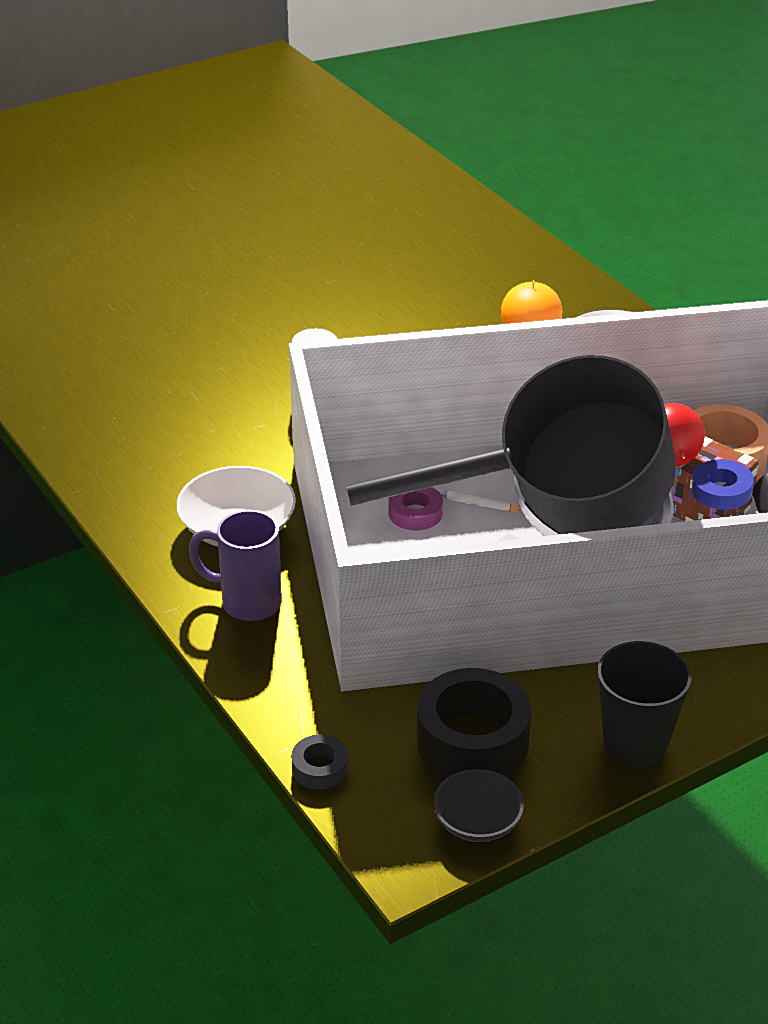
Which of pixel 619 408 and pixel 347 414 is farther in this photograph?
pixel 347 414

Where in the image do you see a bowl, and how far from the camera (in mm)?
(478, 805), 1714 mm

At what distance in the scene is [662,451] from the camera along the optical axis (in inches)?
70.50

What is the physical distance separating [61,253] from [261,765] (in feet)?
3.40

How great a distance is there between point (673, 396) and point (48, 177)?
1.08 meters

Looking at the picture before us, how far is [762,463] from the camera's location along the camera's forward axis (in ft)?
6.91

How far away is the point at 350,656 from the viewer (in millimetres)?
1812

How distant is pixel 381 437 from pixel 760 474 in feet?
1.49

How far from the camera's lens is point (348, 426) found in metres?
2.11

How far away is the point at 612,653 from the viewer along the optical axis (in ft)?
5.74

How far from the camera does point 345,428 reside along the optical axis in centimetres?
211.5

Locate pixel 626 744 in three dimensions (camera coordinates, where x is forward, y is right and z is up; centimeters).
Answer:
(173.7, 23.7, -22.7)

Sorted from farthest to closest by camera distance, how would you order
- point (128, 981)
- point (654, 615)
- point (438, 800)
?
1. point (128, 981)
2. point (654, 615)
3. point (438, 800)

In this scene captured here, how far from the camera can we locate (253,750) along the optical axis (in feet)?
5.84

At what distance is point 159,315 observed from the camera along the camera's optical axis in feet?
7.89

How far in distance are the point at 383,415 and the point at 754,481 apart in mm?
440

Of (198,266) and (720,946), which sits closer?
(198,266)

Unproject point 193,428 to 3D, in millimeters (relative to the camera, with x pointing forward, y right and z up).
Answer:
(2202, -236, 104)
